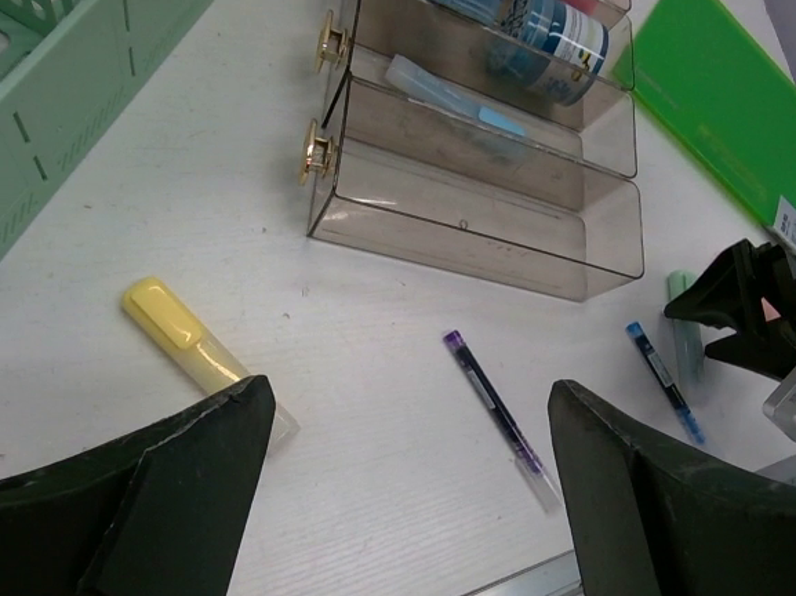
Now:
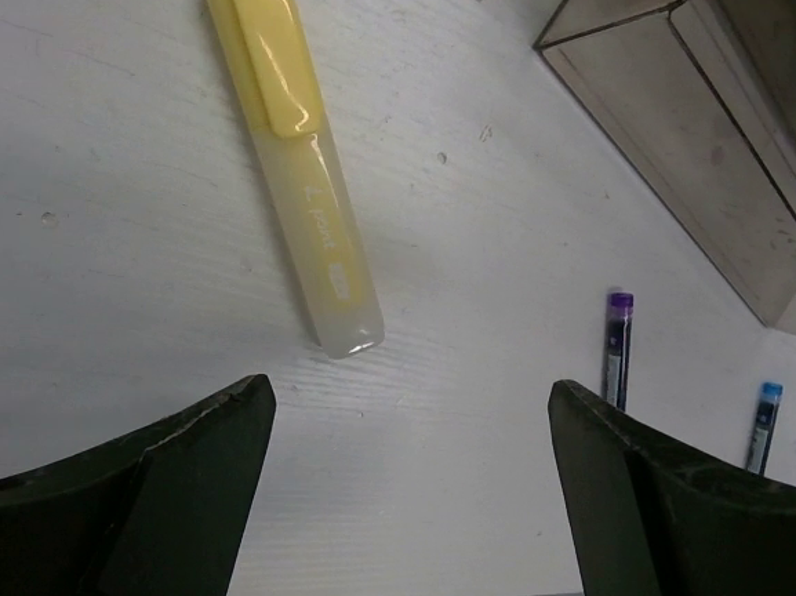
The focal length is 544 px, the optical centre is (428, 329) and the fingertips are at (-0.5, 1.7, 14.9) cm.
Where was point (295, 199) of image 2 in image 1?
[209, 374]
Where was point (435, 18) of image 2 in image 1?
[245, 252]
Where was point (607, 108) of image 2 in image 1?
[373, 241]
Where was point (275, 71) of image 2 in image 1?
[167, 321]
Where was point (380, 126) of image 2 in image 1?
[241, 318]
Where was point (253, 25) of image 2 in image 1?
[147, 306]
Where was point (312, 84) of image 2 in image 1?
[190, 317]
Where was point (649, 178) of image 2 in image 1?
[421, 261]
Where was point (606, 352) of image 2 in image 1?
[464, 372]
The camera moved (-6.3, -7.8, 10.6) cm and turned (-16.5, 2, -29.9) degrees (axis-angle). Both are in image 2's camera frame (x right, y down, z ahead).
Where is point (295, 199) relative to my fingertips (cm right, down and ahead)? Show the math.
In image 1: (209, 374)
Lens distortion: small
Corrected for the turn = (209, 374) rotated by (16.5, -2, 29.9) degrees = (225, 93)
Parallax in y = 93 - 199 = -106 px
Pixels from centre = 93 - 329 = -236 px
Depth = (focal length * move down - pixels from centre * move ahead) / parallax = (544 * (-7.8) - (-236) * 10.6) / (-106) = (-4243.2 - (-2501.6)) / (-106) = -1741.6 / (-106) = 16.4 cm
Right of the camera = (x - centre x) * depth / focal length = (295 - 428) * 16.4 / 544 = -4.0 cm
Down from the camera = (y - centre y) * depth / focal length = (199 - 329) * 16.4 / 544 = -3.9 cm
From the fingertips = (right, down, depth) - fingertips = (-4.0, -3.9, 16.4) - (-0.5, 1.7, 14.9) = (-3.5, -5.6, 1.5) cm
Between the fingers? no
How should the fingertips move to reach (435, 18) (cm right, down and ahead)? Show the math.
In image 1: (245, 252)
Lens distortion: small
Corrected for the turn = (245, 252) rotated by (16.5, -2, 29.9) degrees = (317, -15)
Parallax in x = 317 - 435 = -118 px
Pixels from centre = 317 - 428 = -111 px
Depth = (focal length * move right - pixels from centre * move ahead) / parallax = (544 * (-6.3) - (-111) * 10.6) / (-118) = (-3427.2 - (-1176.6)) / (-118) = -2250.6 / (-118) = 19.1 cm
Right of the camera = (x - centre x) * depth / focal length = (435 - 428) * 19.1 / 544 = 0.2 cm
Down from the camera = (y - centre y) * depth / focal length = (18 - 329) * 19.1 / 544 = -10.9 cm
From the fingertips = (right, down, depth) - fingertips = (0.2, -10.9, 19.1) - (-0.5, 1.7, 14.9) = (0.7, -12.6, 4.2) cm
Between the fingers? no
